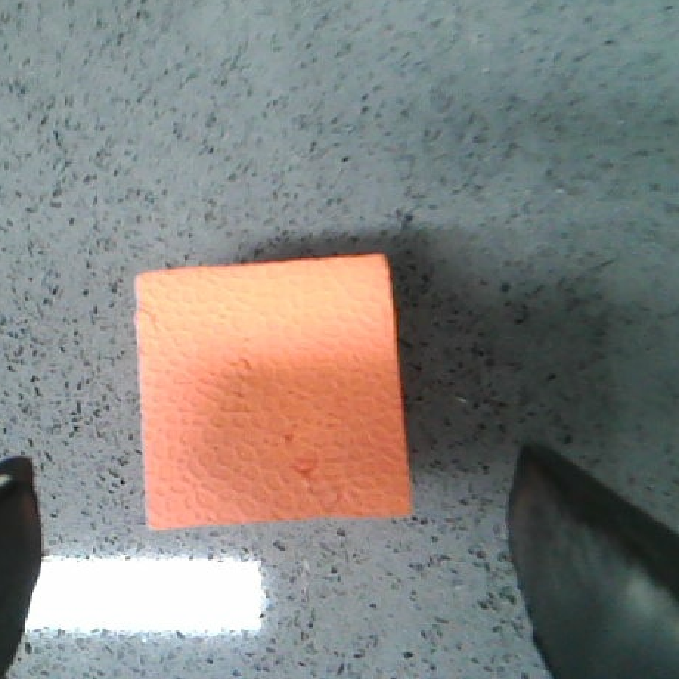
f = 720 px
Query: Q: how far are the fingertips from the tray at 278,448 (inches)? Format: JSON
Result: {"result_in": null}
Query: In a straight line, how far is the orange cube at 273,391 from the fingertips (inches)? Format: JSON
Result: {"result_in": 2.1}
